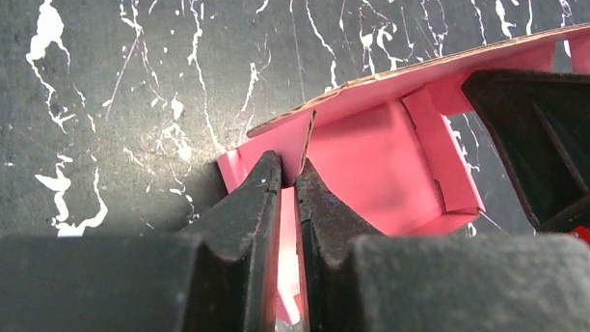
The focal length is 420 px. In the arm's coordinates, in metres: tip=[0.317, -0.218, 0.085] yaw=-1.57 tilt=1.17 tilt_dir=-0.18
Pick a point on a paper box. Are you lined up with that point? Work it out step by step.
Paper box: pixel (371, 131)
Going straight down, the gripper lands at: (233, 183)
Error right in the picture ≈ 0.071 m
Error up in the picture ≈ 0.030 m
Picture right, in the arm's axes = (cos(yaw), sin(yaw)) = (cos(-1.57), sin(-1.57)) = (0.001, -1.000)
Picture up, in the arm's axes = (-sin(yaw), cos(yaw)) = (1.000, 0.001)
Move = error right × picture right + error up × picture up = 0.071 × (0.001, -1.000) + 0.030 × (1.000, 0.001) = (0.030, -0.071) m
New position = tip + move = (0.317, -0.218) + (0.030, -0.071) = (0.347, -0.289) m
Distance to move = √(0.030² + (-0.071)²) = 0.077 m
Lined up (within 0.02 m)? 0.077 ≥ 0.02, so no
